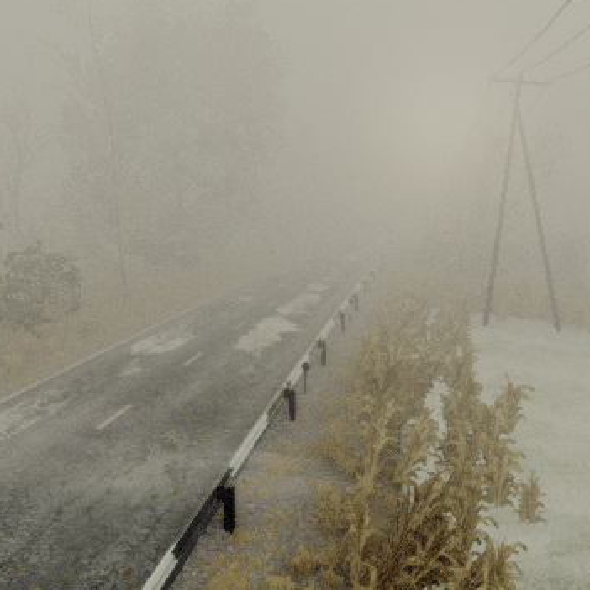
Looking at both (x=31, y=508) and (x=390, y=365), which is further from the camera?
(x=390, y=365)

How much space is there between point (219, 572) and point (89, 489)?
359 cm

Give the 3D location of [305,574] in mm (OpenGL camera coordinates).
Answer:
(218, -4575, -8888)

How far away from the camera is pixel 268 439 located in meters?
13.8

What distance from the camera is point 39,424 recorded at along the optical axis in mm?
14469

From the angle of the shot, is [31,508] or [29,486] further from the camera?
[29,486]

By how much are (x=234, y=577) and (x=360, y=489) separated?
3.30m

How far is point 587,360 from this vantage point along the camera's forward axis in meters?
21.5

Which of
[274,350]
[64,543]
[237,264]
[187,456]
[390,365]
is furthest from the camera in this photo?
[237,264]

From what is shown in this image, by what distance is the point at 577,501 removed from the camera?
452 inches

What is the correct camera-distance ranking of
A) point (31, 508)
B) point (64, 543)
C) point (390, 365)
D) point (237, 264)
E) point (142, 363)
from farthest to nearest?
point (237, 264) → point (142, 363) → point (390, 365) → point (31, 508) → point (64, 543)

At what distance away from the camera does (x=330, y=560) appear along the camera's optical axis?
9020mm

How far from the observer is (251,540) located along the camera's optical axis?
9.85 meters

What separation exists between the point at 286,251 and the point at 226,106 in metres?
20.0

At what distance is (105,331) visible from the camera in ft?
79.6

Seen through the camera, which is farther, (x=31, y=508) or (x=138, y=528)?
(x=31, y=508)

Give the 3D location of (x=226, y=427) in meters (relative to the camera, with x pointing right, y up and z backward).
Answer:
(-1.63, -3.37, -14.12)

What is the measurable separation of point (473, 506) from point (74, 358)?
1553 centimetres

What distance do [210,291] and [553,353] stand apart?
20.5 meters

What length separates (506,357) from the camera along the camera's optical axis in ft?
72.8
